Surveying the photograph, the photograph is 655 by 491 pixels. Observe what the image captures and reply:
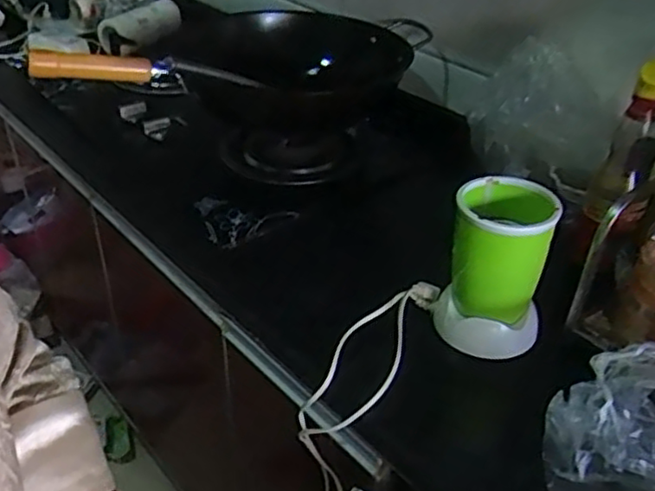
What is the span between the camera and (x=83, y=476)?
1.086ft

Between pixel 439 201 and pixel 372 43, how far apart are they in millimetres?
311

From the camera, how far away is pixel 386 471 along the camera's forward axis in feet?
2.296

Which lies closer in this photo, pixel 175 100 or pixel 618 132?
pixel 618 132

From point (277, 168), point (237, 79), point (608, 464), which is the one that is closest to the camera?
point (608, 464)

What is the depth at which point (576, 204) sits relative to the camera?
0.860 meters

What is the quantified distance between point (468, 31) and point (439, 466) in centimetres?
64.5

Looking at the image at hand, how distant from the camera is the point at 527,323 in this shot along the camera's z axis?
29.27 inches

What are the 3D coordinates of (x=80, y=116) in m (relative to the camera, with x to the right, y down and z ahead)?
(-0.437, -0.229, 1.202)

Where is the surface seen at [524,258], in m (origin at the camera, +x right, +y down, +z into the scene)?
(0.192, 0.012, 0.677)

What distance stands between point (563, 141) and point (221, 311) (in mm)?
463

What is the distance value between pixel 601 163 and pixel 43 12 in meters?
1.190

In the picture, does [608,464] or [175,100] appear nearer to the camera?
[608,464]

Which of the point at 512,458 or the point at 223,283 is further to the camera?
the point at 223,283

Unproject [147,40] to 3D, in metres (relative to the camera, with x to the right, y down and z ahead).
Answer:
(-0.362, -0.413, 1.370)

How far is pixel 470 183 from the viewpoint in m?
0.705

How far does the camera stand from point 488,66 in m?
1.037

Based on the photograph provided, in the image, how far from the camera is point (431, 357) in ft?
2.499

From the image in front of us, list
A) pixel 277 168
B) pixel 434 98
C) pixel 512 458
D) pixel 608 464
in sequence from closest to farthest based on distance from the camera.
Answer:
pixel 608 464 < pixel 512 458 < pixel 277 168 < pixel 434 98

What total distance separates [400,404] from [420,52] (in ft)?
2.045

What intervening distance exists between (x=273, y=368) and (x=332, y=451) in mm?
116

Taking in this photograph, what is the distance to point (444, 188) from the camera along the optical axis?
0.993m

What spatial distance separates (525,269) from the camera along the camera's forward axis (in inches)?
27.07
